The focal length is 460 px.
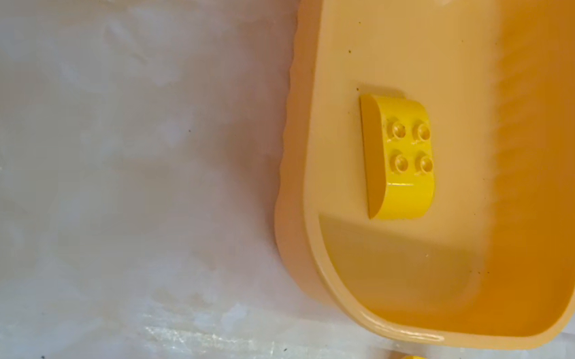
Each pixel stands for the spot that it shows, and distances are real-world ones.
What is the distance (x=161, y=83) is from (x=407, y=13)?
0.492 ft

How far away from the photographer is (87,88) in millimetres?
211

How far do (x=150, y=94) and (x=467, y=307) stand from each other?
0.193 metres

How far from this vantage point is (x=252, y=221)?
223 millimetres

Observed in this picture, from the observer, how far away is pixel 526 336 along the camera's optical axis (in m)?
0.191

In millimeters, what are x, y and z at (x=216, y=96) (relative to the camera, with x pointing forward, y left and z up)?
(230, 30, 34)

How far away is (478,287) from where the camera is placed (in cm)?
25.7

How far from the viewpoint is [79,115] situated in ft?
0.680

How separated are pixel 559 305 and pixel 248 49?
0.197m

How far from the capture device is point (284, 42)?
0.820 ft

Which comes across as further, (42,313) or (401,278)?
(401,278)

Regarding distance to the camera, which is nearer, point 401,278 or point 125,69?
point 125,69

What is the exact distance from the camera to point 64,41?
212 mm

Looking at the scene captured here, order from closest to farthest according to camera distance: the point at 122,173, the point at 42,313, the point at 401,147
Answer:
1. the point at 42,313
2. the point at 122,173
3. the point at 401,147

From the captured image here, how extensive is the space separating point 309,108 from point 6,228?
0.389 feet

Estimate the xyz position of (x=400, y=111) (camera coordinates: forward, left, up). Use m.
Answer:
(0.240, -0.061, 0.033)

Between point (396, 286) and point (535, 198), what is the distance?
97mm

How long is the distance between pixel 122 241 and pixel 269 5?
0.131 meters

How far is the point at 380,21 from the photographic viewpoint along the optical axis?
272 mm

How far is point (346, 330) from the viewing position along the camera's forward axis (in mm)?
229

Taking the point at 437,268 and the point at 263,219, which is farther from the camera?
the point at 437,268

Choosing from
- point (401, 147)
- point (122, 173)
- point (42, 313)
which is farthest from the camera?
point (401, 147)

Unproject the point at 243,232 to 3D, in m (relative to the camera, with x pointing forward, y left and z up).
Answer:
(0.221, 0.018, -0.025)
